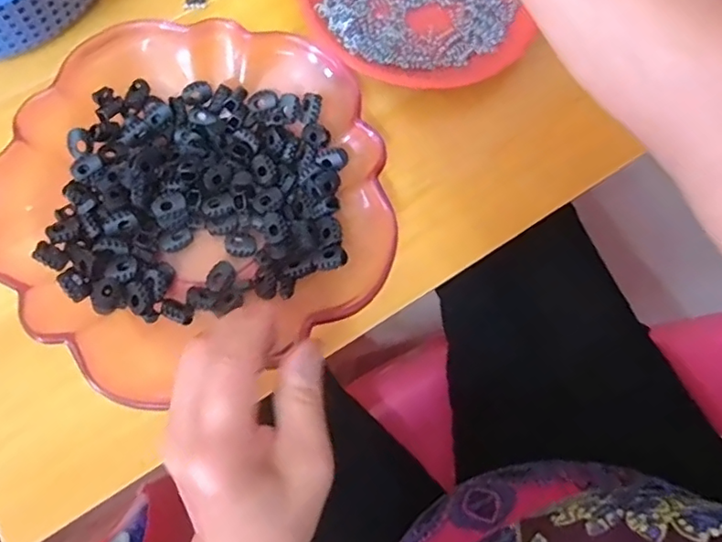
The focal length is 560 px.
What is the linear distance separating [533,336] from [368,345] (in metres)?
0.21

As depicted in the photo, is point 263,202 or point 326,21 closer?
point 263,202

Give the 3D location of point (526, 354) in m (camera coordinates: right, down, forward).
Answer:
(0.150, 0.074, 0.559)

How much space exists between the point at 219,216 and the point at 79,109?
12.4cm

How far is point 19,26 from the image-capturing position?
365 mm

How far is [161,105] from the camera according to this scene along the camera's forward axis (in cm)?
38.3

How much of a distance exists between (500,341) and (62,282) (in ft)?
1.29

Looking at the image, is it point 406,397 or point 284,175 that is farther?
point 406,397

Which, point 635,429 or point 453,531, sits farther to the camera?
point 635,429

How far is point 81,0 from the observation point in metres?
0.40

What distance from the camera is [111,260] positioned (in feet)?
1.14

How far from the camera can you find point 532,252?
1.780ft

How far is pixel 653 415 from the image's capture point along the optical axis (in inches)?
20.49

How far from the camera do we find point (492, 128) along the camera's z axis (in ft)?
1.40

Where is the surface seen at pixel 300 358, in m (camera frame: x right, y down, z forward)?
(-0.030, 0.040, 0.270)

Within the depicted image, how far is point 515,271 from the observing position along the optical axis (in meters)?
0.55

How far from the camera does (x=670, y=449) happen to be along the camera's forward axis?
516 millimetres

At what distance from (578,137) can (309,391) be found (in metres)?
0.27

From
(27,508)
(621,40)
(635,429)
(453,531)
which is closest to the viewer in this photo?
(621,40)

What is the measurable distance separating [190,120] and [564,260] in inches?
13.77

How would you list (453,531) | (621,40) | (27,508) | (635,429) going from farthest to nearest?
1. (635,429)
2. (453,531)
3. (27,508)
4. (621,40)

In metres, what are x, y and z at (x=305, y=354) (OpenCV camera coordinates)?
(-0.027, 0.038, 0.272)

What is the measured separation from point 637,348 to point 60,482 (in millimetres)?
461
